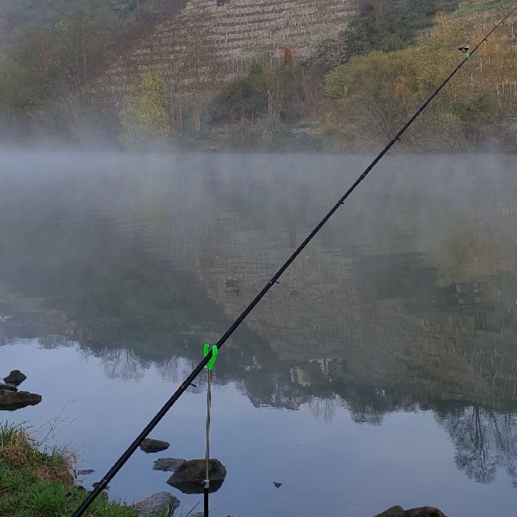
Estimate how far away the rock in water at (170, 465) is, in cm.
671.1
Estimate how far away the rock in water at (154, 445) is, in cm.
712.5
